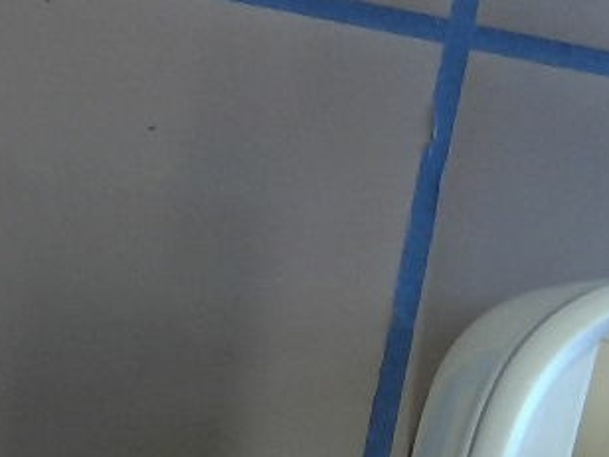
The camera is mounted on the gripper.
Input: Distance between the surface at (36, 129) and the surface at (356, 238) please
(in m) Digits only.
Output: 0.133
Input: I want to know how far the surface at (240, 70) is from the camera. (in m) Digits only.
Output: 0.359
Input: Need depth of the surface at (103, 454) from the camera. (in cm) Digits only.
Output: 35.2
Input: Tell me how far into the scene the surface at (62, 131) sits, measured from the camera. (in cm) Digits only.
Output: 35.8
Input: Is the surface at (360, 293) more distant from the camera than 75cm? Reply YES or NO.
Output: NO
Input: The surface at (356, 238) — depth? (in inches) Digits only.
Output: 14.0
